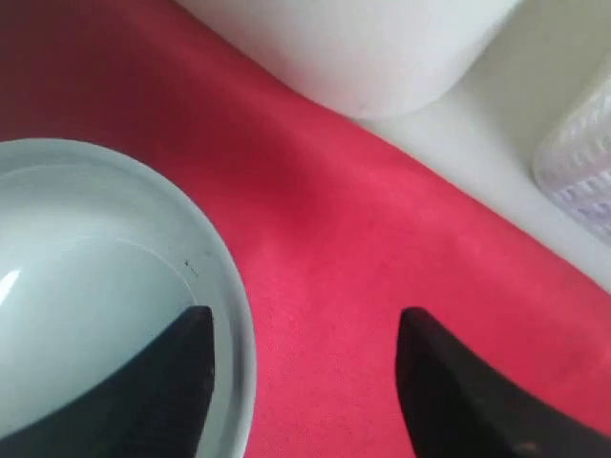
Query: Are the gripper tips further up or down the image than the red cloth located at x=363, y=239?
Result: down
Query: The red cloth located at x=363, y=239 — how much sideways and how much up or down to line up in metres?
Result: right by 0.021 metres / up by 0.004 metres
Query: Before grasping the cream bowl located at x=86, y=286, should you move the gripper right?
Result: no
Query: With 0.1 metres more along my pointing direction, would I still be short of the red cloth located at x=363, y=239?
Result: no
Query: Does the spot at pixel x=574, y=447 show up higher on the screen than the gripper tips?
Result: no
